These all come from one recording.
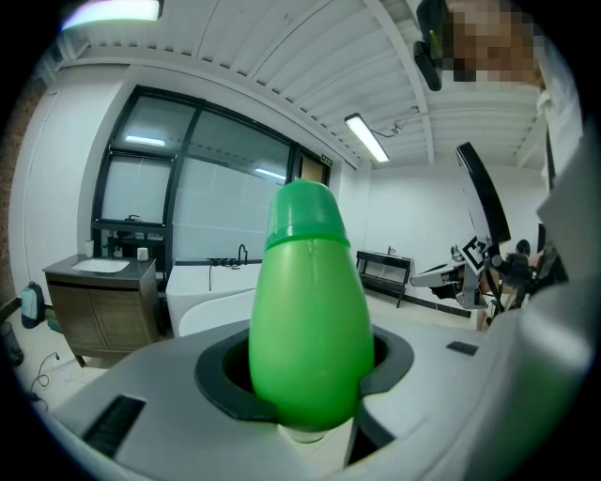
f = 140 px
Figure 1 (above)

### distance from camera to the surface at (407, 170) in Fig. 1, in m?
2.27

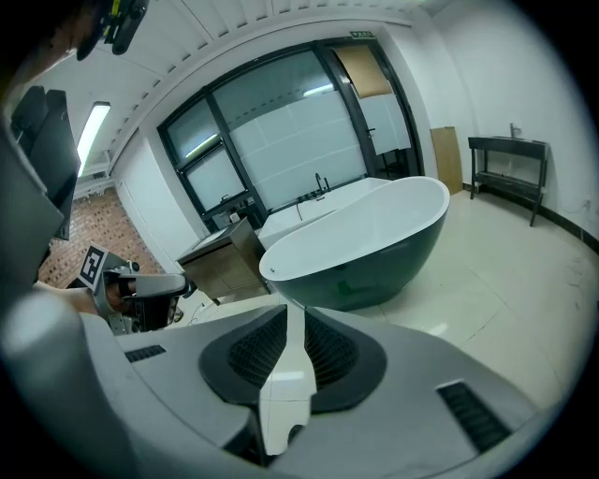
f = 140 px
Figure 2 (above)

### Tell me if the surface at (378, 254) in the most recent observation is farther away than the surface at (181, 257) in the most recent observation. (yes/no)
No

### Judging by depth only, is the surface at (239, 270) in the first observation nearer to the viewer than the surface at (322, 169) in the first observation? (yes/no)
Yes

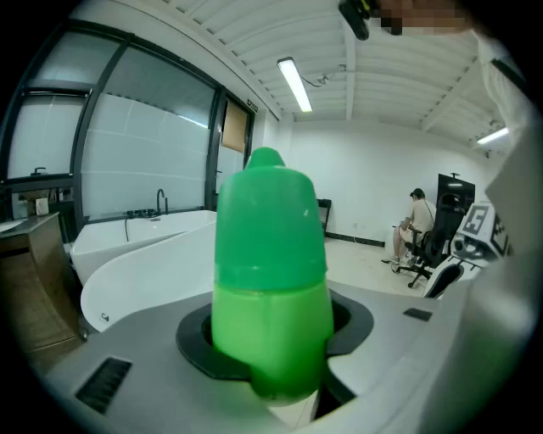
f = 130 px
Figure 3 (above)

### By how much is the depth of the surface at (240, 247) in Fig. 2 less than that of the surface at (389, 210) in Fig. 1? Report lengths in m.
1.41

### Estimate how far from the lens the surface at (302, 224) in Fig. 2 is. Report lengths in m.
1.17

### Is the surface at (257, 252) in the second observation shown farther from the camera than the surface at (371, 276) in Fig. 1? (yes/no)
No

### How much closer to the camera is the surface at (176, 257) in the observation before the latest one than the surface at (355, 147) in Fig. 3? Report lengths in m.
0.30

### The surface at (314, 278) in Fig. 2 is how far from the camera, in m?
0.64

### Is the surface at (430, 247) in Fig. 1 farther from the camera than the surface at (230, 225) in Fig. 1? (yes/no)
Yes

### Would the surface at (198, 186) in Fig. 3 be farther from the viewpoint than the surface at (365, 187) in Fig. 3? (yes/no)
No

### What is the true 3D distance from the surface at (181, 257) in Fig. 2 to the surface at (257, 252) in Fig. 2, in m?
0.78

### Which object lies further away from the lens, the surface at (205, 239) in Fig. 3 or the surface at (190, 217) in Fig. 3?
surface at (190, 217) in Fig. 3

